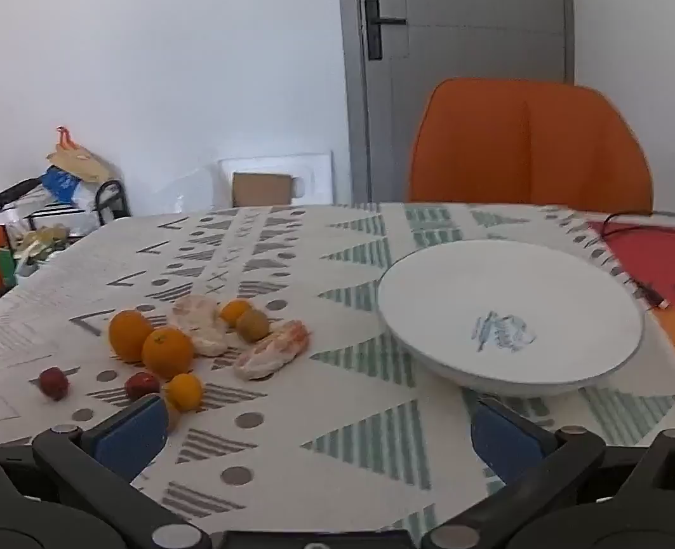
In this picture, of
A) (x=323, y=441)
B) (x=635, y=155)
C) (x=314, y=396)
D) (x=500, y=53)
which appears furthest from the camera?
(x=500, y=53)

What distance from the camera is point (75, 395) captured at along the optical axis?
33.5 cm

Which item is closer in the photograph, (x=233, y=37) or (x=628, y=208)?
(x=628, y=208)

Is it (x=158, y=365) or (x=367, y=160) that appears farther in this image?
(x=367, y=160)

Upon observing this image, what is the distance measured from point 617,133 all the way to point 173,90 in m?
1.612

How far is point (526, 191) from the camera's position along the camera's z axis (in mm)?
828

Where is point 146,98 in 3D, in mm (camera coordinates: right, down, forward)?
(-780, -733, 1751)

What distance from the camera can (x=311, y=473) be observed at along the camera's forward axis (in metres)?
0.252

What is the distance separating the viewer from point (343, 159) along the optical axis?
180.6 centimetres

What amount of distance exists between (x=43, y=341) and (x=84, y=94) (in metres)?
1.778

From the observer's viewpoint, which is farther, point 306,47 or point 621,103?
point 306,47

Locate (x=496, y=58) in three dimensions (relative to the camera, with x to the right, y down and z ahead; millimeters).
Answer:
(592, -798, 1562)

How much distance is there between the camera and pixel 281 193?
72.32 inches

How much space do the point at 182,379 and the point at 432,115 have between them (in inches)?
25.86

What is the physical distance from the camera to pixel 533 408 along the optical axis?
0.895 feet

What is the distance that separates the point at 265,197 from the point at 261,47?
59.2 cm

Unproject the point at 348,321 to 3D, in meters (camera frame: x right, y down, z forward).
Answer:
(0.009, 0.038, 0.387)

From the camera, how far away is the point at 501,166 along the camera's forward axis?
815 millimetres

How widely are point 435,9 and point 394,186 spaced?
27.93 inches

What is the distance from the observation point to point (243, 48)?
5.391ft

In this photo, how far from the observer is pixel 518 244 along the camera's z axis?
404 millimetres

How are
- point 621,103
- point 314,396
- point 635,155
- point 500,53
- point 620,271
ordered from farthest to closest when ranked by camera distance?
point 500,53
point 621,103
point 635,155
point 620,271
point 314,396

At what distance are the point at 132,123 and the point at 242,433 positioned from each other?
1.869m
